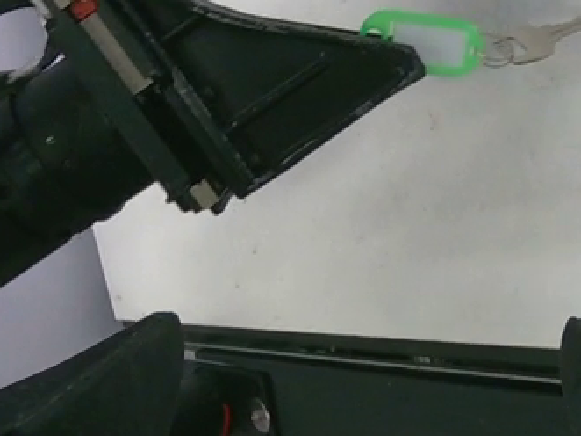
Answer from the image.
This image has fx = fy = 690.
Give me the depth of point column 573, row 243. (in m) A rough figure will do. 0.31
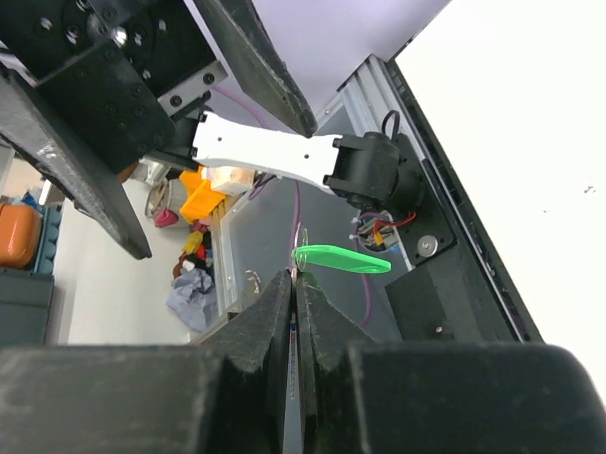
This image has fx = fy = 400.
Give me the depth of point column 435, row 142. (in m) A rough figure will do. 0.56
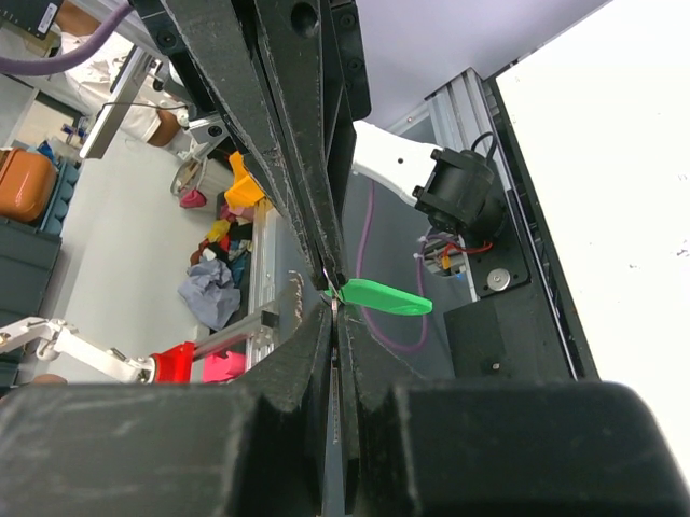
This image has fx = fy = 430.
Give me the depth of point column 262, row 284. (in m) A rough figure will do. 0.91
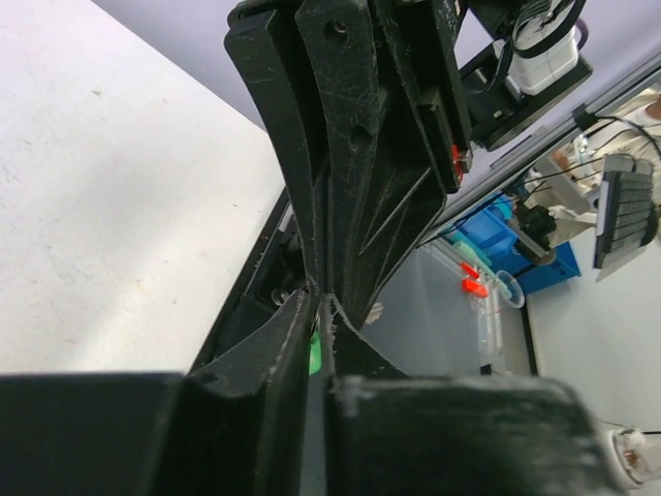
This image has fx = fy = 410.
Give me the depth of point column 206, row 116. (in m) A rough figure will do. 0.72
